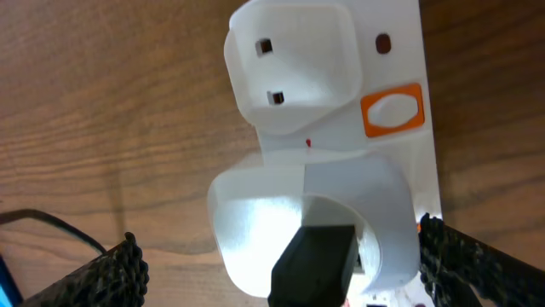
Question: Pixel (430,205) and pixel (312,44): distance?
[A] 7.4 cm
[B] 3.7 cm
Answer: [A]

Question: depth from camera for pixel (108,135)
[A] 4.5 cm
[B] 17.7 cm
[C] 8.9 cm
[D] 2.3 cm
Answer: [B]

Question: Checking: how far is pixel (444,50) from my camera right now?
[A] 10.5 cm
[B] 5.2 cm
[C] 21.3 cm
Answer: [A]

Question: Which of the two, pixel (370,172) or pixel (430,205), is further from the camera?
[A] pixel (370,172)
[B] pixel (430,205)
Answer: [B]

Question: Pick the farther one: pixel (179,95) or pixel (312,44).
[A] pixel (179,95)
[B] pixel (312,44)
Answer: [A]

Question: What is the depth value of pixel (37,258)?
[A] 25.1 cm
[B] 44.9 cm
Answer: [A]

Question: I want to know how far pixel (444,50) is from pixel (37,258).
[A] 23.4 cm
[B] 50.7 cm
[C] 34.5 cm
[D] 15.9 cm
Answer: [C]

